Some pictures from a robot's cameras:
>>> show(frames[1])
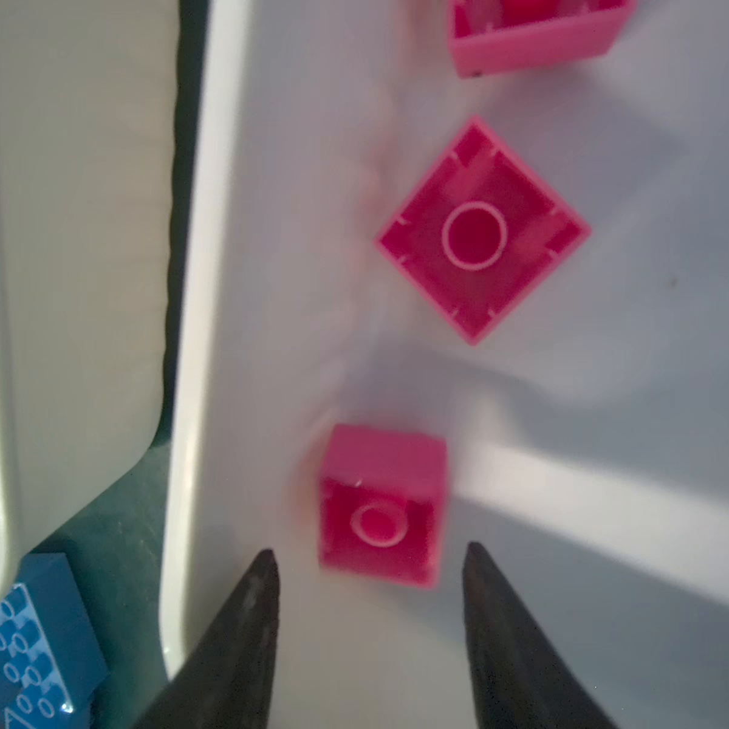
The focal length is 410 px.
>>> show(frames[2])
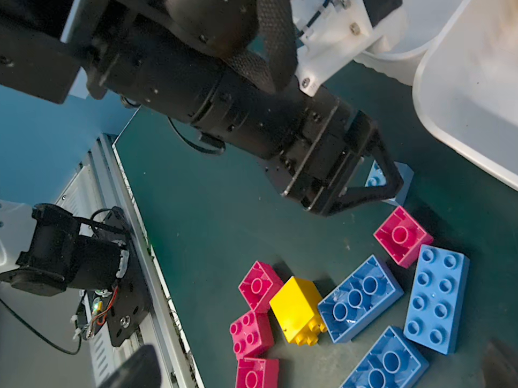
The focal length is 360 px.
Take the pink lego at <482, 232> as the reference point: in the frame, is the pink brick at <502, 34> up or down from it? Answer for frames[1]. up
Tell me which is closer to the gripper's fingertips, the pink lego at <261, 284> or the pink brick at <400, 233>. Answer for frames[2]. pink brick
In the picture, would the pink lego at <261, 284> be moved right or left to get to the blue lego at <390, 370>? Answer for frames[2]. right
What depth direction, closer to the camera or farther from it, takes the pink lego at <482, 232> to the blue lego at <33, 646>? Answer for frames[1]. farther
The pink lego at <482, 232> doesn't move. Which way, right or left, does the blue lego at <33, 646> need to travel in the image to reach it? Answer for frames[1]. right
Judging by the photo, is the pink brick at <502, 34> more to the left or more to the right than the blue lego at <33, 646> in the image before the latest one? right
